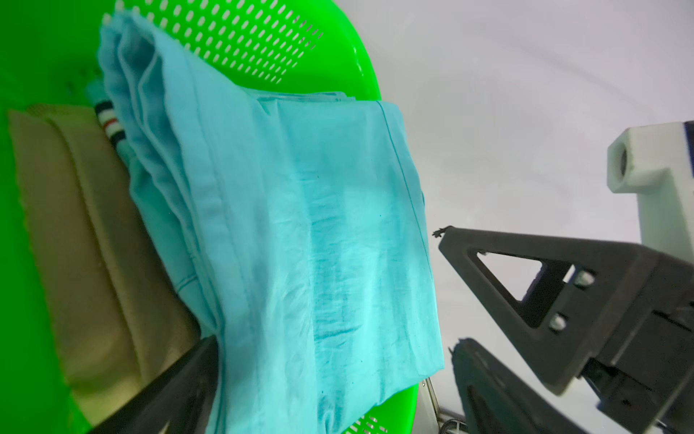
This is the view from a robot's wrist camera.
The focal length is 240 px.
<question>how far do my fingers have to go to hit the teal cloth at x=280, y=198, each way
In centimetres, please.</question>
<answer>left 3.7 centimeters, up 3.1 centimeters, forward 7.0 centimeters</answer>
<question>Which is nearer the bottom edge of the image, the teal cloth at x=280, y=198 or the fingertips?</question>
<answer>the fingertips</answer>
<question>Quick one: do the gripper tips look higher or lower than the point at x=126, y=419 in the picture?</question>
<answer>higher</answer>
